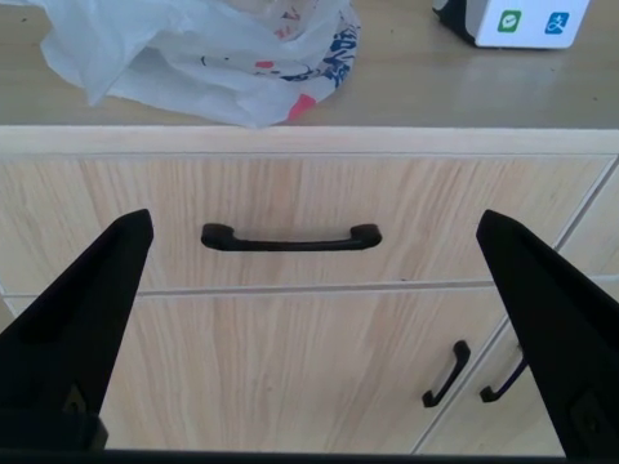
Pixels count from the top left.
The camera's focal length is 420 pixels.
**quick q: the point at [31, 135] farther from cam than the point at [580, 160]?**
No

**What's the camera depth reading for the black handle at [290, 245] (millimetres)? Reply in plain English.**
287 mm or so.

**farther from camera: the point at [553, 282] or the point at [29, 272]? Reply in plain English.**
The point at [29, 272] is further away.

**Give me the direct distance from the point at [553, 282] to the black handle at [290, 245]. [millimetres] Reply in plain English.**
I'd say 202 mm.

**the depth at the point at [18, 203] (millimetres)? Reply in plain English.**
It's roughly 253 mm from the lens.

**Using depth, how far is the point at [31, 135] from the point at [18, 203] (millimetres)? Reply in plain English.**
Roughly 50 mm.

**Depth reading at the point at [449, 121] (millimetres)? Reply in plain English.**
265 mm or so.

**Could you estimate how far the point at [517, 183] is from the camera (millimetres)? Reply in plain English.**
Close to 289 mm.

